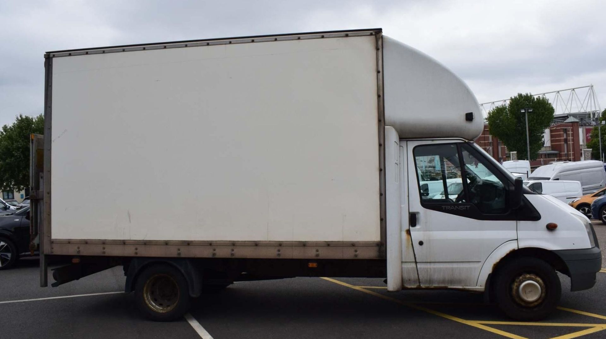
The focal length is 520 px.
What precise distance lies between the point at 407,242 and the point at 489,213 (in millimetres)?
977

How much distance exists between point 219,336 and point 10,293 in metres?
4.81

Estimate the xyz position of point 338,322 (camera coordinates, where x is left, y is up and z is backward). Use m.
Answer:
(-0.43, -1.86, -6.31)

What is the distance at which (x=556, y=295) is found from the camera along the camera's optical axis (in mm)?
5820

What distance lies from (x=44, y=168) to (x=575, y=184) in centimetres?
2085

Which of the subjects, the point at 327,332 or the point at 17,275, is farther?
the point at 17,275

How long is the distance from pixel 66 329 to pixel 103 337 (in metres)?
0.66

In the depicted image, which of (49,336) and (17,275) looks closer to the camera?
(49,336)

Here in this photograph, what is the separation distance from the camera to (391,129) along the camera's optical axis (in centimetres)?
587

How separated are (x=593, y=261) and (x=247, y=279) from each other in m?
4.12

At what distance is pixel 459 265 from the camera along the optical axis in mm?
5848

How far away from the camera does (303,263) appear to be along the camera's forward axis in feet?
20.3

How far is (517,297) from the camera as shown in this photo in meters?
5.89

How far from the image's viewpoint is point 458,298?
24.5 ft

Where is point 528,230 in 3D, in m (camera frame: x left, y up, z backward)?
(-2.51, -0.68, -5.80)

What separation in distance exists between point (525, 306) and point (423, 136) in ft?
7.39

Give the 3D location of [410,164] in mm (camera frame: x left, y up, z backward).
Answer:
(-1248, 62, -6055)

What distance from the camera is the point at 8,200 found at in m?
40.4

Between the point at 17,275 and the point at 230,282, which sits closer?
the point at 230,282

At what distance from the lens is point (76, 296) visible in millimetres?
8258

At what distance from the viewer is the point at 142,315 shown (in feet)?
21.5
